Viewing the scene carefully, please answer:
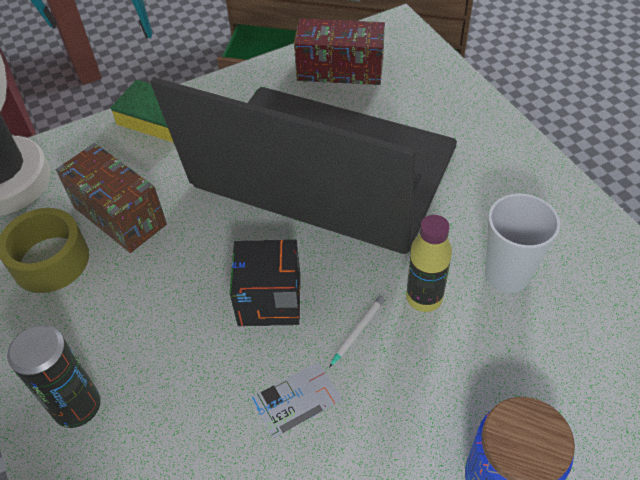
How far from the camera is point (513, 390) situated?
0.77m

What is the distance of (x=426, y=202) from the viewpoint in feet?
3.01

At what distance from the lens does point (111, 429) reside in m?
0.76

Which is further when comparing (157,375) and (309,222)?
(309,222)

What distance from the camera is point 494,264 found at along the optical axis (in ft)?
2.66

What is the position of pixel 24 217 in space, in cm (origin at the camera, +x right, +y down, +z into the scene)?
(-36.9, -2.8, 87.9)

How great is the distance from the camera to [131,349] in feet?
2.67

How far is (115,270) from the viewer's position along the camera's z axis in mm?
884

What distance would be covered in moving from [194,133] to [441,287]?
0.34m

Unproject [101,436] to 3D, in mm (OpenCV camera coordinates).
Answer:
(-233, 209, 751)

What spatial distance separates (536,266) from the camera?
80.0 centimetres

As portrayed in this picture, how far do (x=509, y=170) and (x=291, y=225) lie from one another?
12.17 inches

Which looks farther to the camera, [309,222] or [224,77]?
[224,77]

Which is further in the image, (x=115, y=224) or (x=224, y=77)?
(x=224, y=77)

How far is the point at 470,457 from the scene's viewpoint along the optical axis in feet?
2.21

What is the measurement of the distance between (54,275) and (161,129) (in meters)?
0.27

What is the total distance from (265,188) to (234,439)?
311 millimetres
